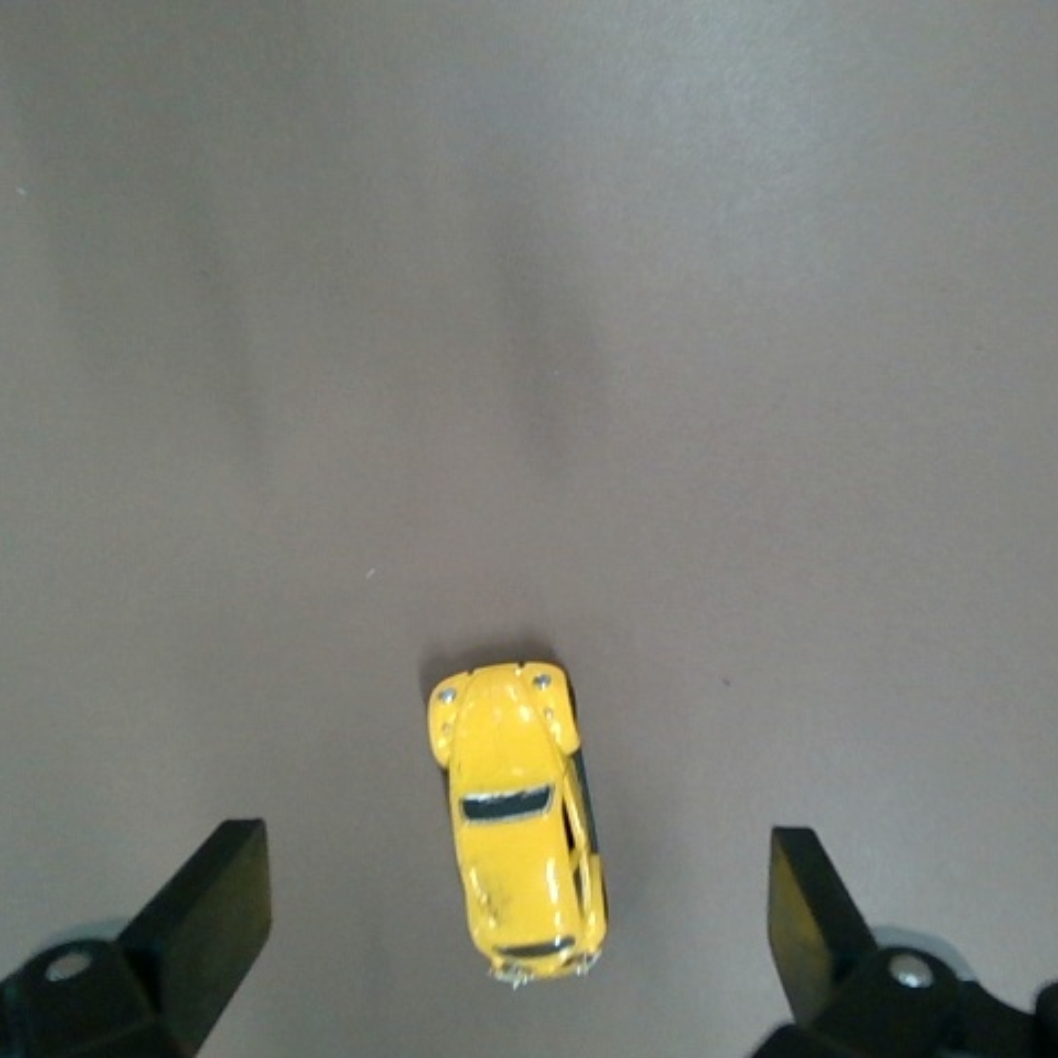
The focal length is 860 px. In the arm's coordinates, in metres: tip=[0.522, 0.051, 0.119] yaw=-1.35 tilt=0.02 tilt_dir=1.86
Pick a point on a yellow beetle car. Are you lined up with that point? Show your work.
Yellow beetle car: at (505, 743)
Going straight down, the gripper lands at: (553, 678)
Error right in the image ≈ -0.014 m
Error up in the image ≈ -0.017 m
Image right, in the arm's axes = (cos(yaw), sin(yaw)) = (cos(-1.35), sin(-1.35)) = (0.219, -0.976)
Image up, in the arm's axes = (-sin(yaw), cos(yaw)) = (0.976, 0.219)
Move = error right · image right + error up · image up = -0.014 · (0.219, -0.976) + (-0.017) · (0.976, 0.219) = (-0.020, 0.010) m
Target = tip + move = (0.522, 0.051) + (-0.020, 0.010) = (0.502, 0.061) m
Distance to move = √((-0.020)² + 0.010²) = 0.022 m
Lined up (within 0.02 m)? 0.022 ≥ 0.02, so no
